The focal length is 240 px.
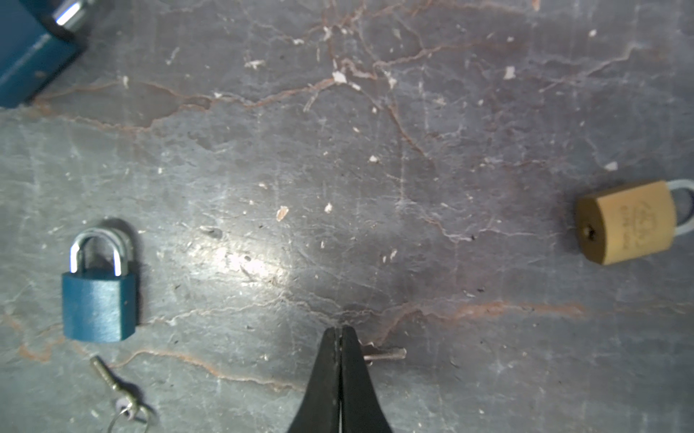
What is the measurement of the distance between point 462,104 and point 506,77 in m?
0.019

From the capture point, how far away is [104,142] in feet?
0.321

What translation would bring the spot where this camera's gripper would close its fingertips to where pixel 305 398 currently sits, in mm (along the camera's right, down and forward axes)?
(-8, -5, -32)

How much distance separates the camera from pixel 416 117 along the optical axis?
0.309 ft

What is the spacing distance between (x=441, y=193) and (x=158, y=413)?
0.155 meters

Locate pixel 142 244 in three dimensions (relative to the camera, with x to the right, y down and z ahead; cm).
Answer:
(-8.4, 1.5, 10.2)

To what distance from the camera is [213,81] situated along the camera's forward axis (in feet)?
0.310

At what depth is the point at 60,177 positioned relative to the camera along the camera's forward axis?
100 millimetres

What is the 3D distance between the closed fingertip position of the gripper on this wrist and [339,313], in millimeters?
12

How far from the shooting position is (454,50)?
91mm

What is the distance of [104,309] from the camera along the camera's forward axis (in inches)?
3.75

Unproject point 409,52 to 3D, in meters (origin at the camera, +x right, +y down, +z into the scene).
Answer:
(0.026, -0.055, 0.092)

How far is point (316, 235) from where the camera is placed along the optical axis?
10.0 centimetres

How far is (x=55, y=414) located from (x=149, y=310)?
6.8 cm

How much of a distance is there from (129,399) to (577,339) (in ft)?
0.635

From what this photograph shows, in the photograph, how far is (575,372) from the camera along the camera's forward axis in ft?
0.339

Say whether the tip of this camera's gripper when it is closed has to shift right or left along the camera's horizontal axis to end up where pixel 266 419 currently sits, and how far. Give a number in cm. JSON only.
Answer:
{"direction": "left", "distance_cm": 3.2}

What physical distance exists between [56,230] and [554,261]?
0.208 meters

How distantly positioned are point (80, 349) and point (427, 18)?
0.195 m

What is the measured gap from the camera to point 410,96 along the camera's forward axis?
93mm

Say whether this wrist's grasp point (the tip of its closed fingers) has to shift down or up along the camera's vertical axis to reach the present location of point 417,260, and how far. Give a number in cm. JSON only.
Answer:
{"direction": "up", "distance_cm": 3.0}

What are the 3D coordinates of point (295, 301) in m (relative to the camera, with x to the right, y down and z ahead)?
(-0.019, 0.037, 0.103)
